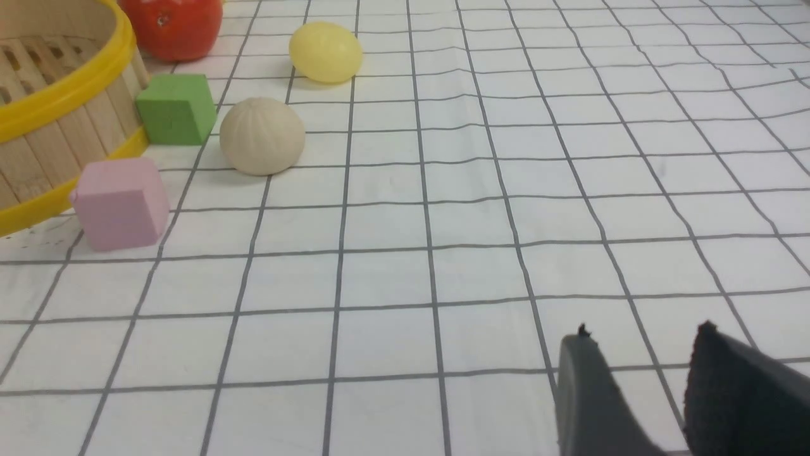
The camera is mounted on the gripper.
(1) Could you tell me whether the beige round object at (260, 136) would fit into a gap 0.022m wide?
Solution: No
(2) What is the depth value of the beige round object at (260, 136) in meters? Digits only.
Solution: 0.341
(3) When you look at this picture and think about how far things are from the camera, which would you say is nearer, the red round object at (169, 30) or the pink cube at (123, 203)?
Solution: pink cube
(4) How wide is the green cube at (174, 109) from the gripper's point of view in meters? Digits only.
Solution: 0.049
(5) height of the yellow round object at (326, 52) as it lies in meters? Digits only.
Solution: 0.036
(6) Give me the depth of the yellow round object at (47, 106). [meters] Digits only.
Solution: 0.306
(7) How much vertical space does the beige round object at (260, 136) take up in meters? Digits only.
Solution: 0.038
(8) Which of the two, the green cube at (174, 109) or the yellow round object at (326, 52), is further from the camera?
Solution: yellow round object
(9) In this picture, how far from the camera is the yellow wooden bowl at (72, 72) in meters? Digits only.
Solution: 0.409
